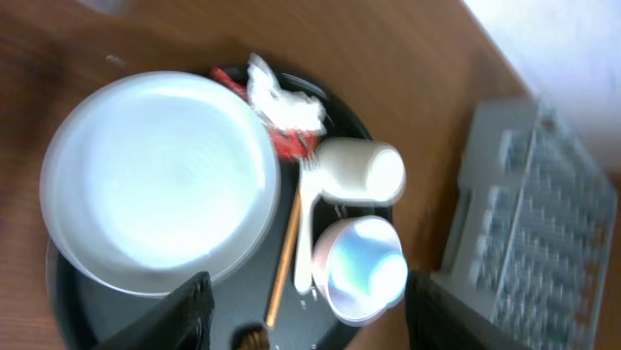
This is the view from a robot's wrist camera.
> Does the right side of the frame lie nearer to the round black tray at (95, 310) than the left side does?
no
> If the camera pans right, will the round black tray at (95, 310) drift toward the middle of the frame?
no
